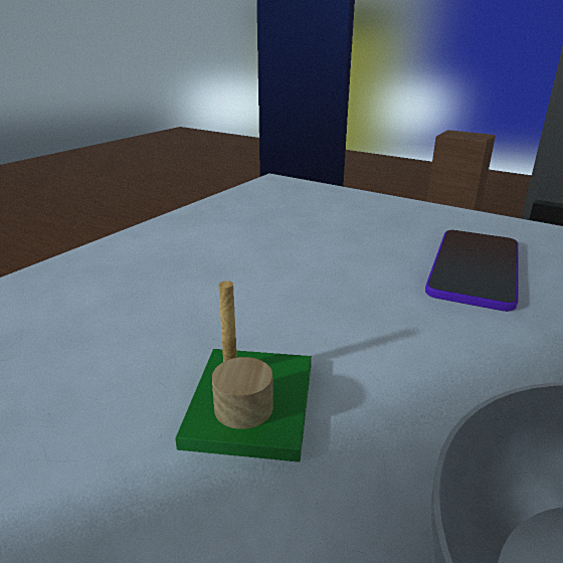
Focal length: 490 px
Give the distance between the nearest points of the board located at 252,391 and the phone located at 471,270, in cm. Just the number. 14.0
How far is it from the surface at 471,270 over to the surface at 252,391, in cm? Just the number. 26.4
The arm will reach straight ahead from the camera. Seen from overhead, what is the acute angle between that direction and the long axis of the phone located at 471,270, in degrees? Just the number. 23
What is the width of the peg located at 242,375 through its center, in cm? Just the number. 3.3
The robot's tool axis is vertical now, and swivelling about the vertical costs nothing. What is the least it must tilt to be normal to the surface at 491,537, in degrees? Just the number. 37
